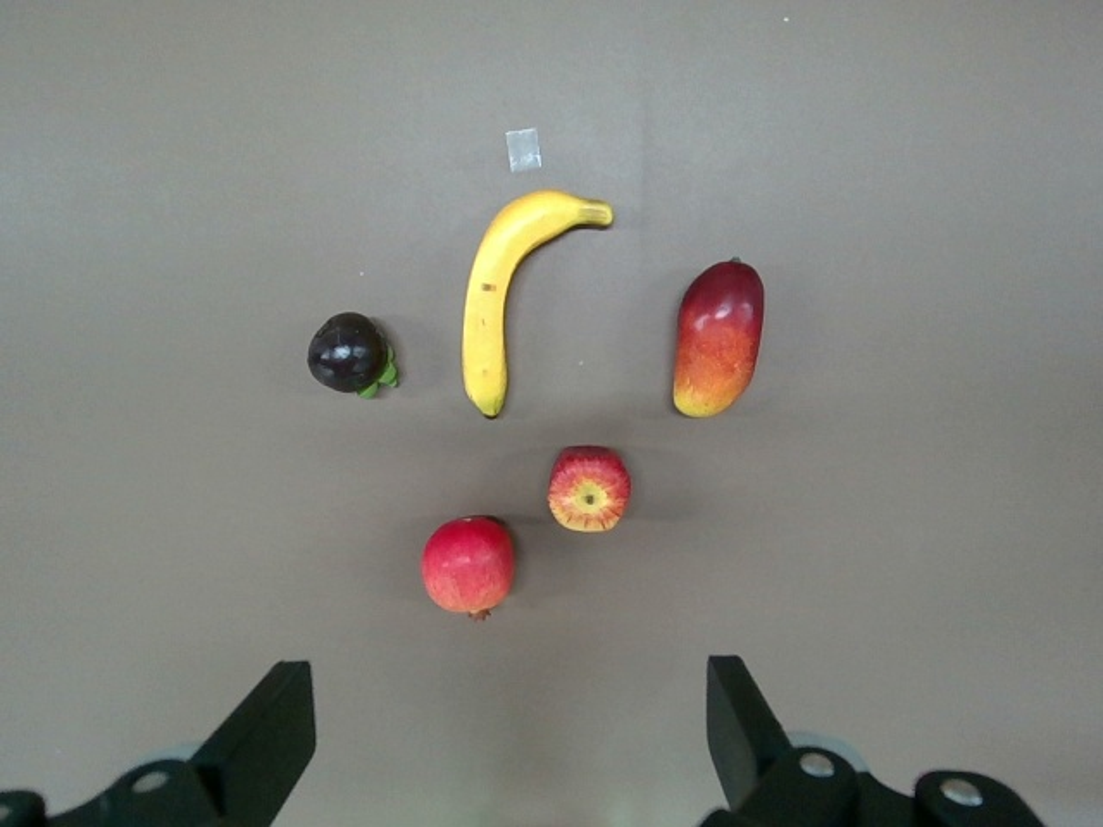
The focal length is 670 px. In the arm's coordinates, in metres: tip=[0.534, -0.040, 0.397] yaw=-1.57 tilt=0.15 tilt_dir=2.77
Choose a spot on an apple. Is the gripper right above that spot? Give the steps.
Apple: pixel (592, 483)
Going straight down, the gripper lands at: (571, 383)
Gap right in the picture ≈ 0.016 m
Gap up in the picture ≈ -0.067 m
Picture right, in the arm's axes = (cos(yaw), sin(yaw)) = (cos(-1.57), sin(-1.57)) = (0.001, -1.000)
Picture up, in the arm's axes = (-sin(yaw), cos(yaw)) = (1.000, 0.001)
Move = gap right × picture right + gap up × picture up = 0.016 × (0.001, -1.000) + (-0.067) × (1.000, 0.001) = (-0.067, -0.016) m
New position = tip + move = (0.534, -0.040) + (-0.067, -0.016) = (0.467, -0.056) m
Distance to move = √((-0.067)² + (-0.016)²) = 0.069 m
Lined up (within 0.02 m)? 0.069 ≥ 0.02, so no
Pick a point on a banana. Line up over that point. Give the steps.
Banana: pixel (542, 214)
Going straight down, the gripper lands at: (571, 383)
Gap right in the picture ≈ -0.020 m
Gap up in the picture ≈ 0.135 m
Picture right, in the arm's axes = (cos(yaw), sin(yaw)) = (cos(-1.57), sin(-1.57)) = (0.001, -1.000)
Picture up, in the arm's axes = (-sin(yaw), cos(yaw)) = (1.000, 0.001)
Move = gap right × picture right + gap up × picture up = -0.020 × (0.001, -1.000) + 0.135 × (1.000, 0.001) = (0.135, 0.020) m
New position = tip + move = (0.534, -0.040) + (0.135, 0.020) = (0.669, -0.020) m
Distance to move = √(0.135² + 0.020²) = 0.136 m
Lined up already (within 0.02 m)? 0.136 ≥ 0.02, so no
